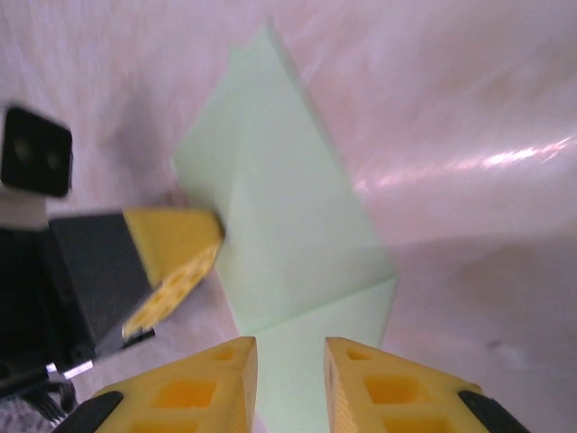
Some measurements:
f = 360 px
Query: Going by depth from the camera, is the spot at <302, 327> the nearer one relative to the spot at <525, 373>? Yes or no?
Result: No
Query: Distance of the spot at <408, 204> from the lens in cm?
Result: About 10.3 centimetres
Query: In this picture, how far from the camera is the spot at <491, 290> in cm?
Result: About 9.2 centimetres
Query: In three-dimensional space, how far apart are the spot at <491, 290> and the spot at <408, 204> in cm?
Result: About 3.1 centimetres
Query: How far back from the spot at <249, 368> is the spot at <173, 269> along the optical axis in cm?
Result: About 6.6 centimetres
Query: How far into the scene is the spot at <515, 70>, counting from the camera in cm?
Result: About 7.8 centimetres
